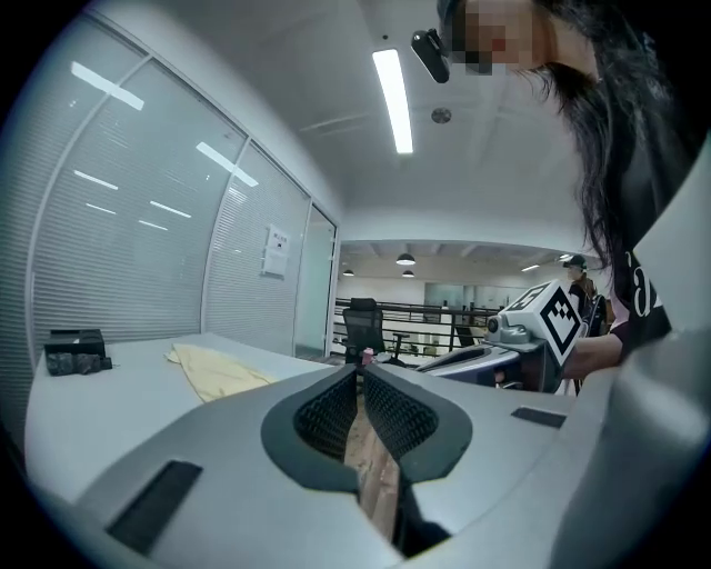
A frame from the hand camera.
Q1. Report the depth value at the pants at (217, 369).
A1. 46.9 cm

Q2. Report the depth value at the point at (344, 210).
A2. 307.0 cm

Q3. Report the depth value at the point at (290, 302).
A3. 184.0 cm

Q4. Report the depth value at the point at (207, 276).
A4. 92.9 cm

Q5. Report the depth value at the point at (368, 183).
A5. 299.5 cm

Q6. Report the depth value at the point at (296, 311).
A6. 192.3 cm

